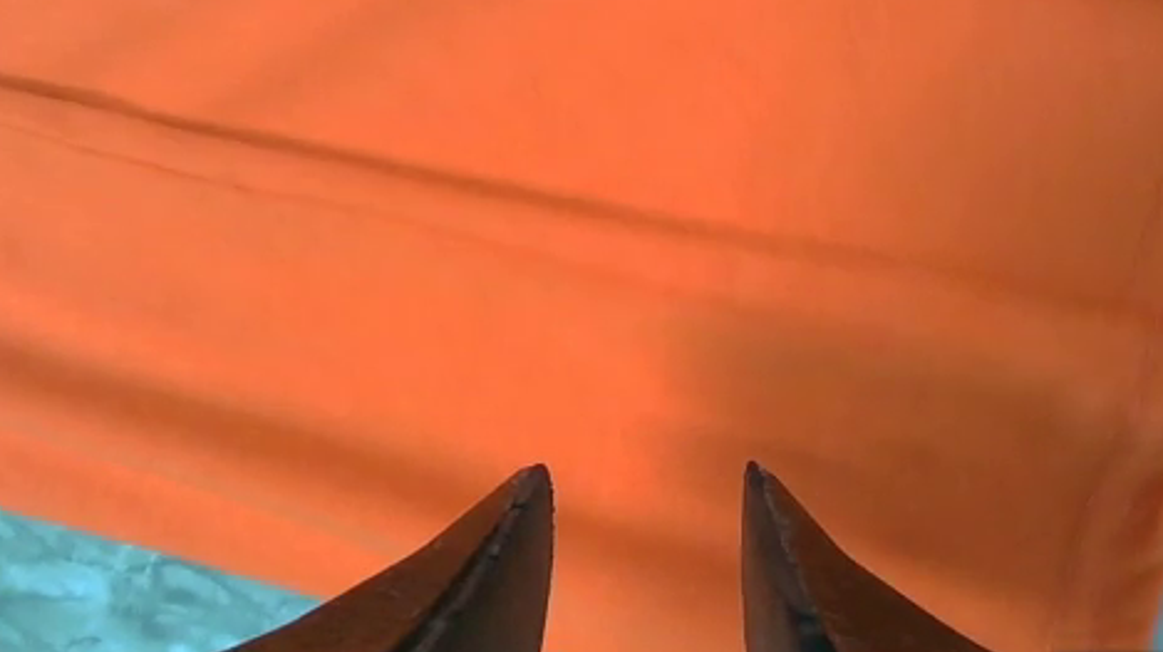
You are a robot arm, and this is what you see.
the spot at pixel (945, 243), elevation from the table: 0.000 meters
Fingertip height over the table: 0.043 meters
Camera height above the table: 0.177 meters
